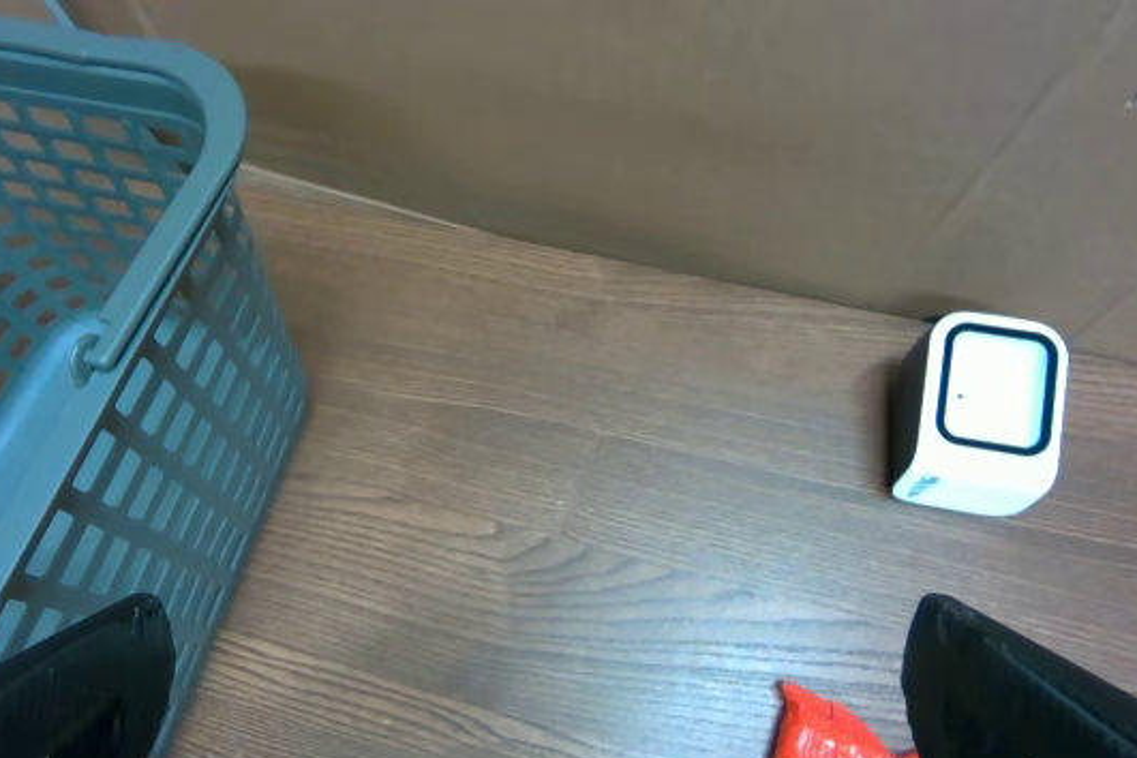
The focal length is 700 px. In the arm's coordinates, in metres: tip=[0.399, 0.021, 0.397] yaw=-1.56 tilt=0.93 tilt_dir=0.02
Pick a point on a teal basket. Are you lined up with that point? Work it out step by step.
Teal basket: pixel (69, 478)
Going straight down, the gripper lands at: (528, 721)
Gap right in the image ≈ -0.176 m
Gap up in the image ≈ 0.075 m
Image right, in the arm's axes = (cos(yaw), sin(yaw)) = (cos(-1.56), sin(-1.56)) = (0.011, -1.000)
Image up, in the arm's axes = (-sin(yaw), cos(yaw)) = (1.000, 0.011)
Move = gap right × image right + gap up × image up = -0.176 × (0.011, -1.000) + 0.075 × (1.000, 0.011) = (0.073, 0.177) m
New position = tip + move = (0.399, 0.021) + (0.073, 0.177) = (0.472, 0.198) m
Distance to move = √(0.073² + 0.177²) = 0.191 m
Lined up (within 0.02 m)? 0.191 ≥ 0.02, so no
